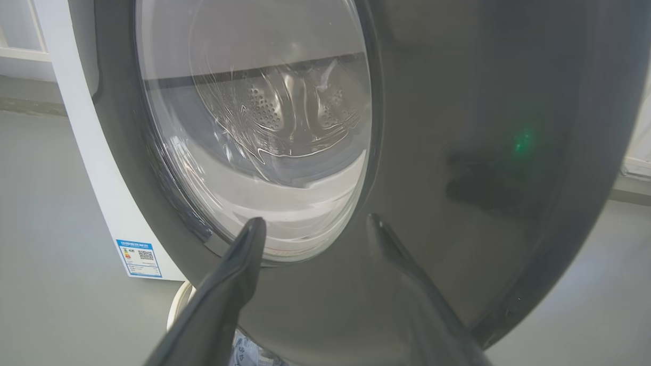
distance camera to point x=31, y=186 (mm): 717
distant one of point x=67, y=18, point x=82, y=130: point x=82, y=130
point x=130, y=53 distance from lens (mm): 276
more remote of point x=151, y=50 and point x=176, y=281: point x=176, y=281
depth of point x=65, y=73 (mm): 319
